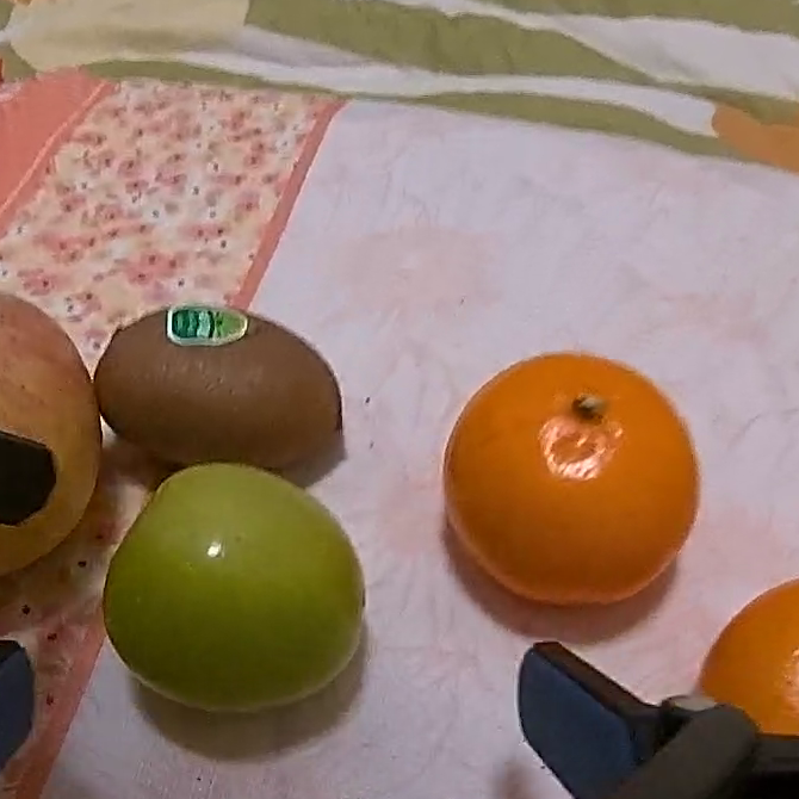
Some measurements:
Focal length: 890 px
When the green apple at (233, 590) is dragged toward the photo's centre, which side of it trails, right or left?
Left.

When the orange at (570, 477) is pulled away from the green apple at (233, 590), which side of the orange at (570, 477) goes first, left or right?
Right.

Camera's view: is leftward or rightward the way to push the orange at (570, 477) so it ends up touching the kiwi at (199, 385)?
Leftward.

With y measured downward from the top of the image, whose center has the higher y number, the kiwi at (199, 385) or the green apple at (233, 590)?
The green apple.

